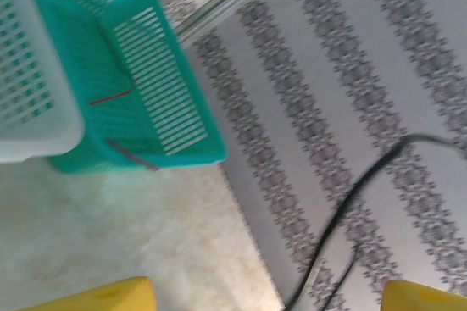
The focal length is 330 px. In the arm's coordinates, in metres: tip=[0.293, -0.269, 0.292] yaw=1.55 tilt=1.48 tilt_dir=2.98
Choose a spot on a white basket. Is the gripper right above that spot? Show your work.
White basket: at (40, 115)
Where the gripper would land: below the picture
Offset right in the picture ≈ -0.072 m
Offset up in the picture ≈ 0.214 m
Picture right, in the arm's axes = (cos(yaw), sin(yaw)) = (cos(1.55), sin(1.55)) = (0.021, 1.000)
Picture up, in the arm's axes = (-sin(yaw), cos(yaw)) = (-1.000, 0.021)
Move = offset right × picture right + offset up × picture up = -0.072 × (0.021, 1.000) + 0.214 × (-1.000, 0.021) = (-0.216, -0.068) m
Goal = tip + move = (0.293, -0.269) + (-0.216, -0.068) = (0.077, -0.337) m
Length of the move = √((-0.216)² + (-0.068)²) = 0.226 m
Lined up (within 0.02 m)? 0.226 ≥ 0.02, so no
